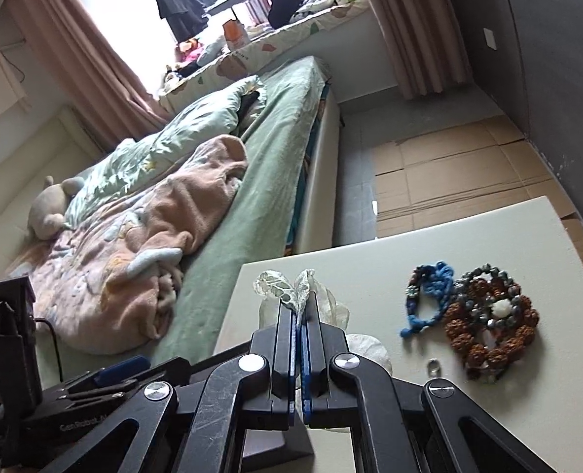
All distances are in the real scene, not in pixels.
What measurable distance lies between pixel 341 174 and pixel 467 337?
1.180m

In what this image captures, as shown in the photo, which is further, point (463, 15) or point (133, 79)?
point (133, 79)

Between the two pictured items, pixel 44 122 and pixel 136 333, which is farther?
pixel 44 122

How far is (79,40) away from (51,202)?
116.5 centimetres

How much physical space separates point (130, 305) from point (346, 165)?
3.793 ft

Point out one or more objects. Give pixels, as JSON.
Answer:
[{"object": "blue braided bracelet", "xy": [431, 300]}, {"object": "small ring", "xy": [434, 365]}]

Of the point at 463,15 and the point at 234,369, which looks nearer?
the point at 234,369

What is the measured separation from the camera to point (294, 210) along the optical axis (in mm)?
737

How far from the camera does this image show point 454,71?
127.7 centimetres

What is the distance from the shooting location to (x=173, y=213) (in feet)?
1.895

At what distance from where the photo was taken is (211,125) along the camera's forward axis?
84.9cm

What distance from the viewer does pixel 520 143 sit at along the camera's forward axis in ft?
2.962

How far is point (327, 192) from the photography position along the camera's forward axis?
3.189 ft

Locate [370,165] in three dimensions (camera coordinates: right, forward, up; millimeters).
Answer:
(347, 1276, 308)

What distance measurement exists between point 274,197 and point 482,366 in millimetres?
505

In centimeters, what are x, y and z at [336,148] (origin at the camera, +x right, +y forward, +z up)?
(19.0, 124.9, 37.4)

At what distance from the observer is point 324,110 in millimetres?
1251

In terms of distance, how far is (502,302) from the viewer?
0.704ft
